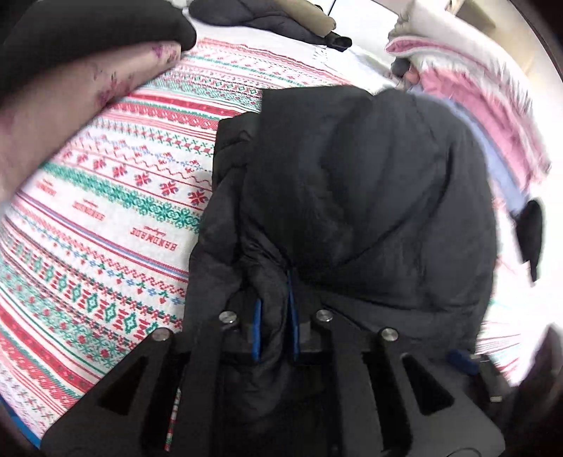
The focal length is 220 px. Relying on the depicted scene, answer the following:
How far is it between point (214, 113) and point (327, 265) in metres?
0.216

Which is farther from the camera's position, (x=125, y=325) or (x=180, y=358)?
(x=125, y=325)

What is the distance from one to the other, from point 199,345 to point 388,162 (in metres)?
0.105

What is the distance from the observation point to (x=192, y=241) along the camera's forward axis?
0.149m

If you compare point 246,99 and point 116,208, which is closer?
point 116,208

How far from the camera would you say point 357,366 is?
0.051 meters

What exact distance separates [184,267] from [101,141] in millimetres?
166

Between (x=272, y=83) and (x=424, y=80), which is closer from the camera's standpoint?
(x=272, y=83)

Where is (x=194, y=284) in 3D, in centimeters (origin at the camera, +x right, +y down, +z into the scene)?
(-4.4, 3.2, 11.1)

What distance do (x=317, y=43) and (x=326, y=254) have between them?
749mm

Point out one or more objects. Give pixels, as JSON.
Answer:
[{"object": "pink floral pillow", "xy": [70, 105]}, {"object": "large black puffer jacket", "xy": [352, 183]}]

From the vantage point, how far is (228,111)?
229 mm

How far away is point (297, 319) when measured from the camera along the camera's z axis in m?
0.079

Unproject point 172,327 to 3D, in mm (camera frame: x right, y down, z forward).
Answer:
(-66, 65, 118)

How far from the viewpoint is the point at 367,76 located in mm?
486

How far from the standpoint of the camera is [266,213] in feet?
0.361

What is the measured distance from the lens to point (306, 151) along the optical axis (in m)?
0.096

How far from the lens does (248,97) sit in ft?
0.839
